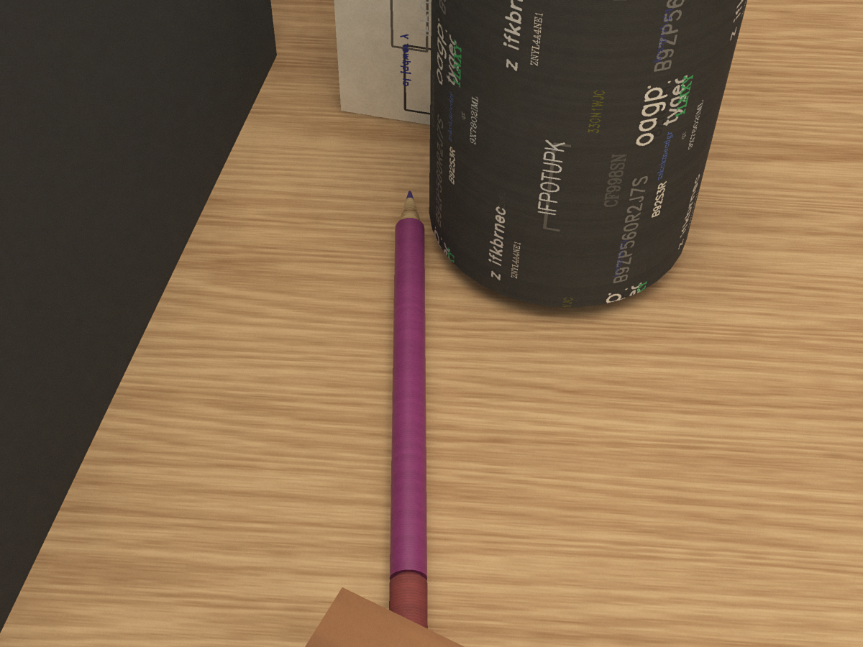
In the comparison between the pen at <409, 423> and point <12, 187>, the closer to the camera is point <12, 187>.
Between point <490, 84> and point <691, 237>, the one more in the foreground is point <490, 84>.
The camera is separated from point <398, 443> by 25.7 centimeters.
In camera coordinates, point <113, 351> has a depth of 26.9 centimeters.
